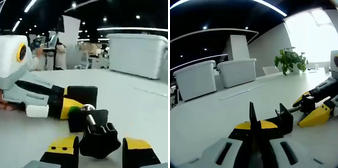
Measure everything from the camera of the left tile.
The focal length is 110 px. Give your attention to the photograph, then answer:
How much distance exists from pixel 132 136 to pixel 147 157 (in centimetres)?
8.6

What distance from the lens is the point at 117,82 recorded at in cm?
47.7

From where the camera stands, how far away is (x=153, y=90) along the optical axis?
1.242 feet

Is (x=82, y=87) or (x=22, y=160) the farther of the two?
(x=82, y=87)

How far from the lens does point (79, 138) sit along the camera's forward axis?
0.430ft

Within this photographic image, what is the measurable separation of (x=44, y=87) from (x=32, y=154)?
0.352 feet

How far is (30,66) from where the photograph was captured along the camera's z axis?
52.51 inches

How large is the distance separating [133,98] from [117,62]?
52.8 cm

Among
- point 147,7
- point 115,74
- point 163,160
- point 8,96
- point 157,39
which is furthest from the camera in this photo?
point 147,7

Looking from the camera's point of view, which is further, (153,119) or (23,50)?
(153,119)

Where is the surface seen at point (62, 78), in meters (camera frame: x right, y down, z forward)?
(-0.091, -0.025, 0.473)

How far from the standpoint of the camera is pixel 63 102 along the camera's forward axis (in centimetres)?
15.9

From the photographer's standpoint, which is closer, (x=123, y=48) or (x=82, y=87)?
(x=82, y=87)

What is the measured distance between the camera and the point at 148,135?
13.4 cm

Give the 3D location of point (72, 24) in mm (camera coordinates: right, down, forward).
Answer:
(-547, -2484, 4290)

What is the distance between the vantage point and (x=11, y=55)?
0.366 feet

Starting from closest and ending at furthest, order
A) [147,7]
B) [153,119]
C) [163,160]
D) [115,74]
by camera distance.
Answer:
[163,160] → [153,119] → [115,74] → [147,7]

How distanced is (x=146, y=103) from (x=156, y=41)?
46.4cm

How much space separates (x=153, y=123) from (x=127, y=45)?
61.3 centimetres

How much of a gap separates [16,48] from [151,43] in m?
0.658

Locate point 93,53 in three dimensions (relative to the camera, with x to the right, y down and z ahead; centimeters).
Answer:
(31.2, -109.8, 396.0)

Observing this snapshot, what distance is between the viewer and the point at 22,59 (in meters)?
0.144

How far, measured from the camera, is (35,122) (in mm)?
159
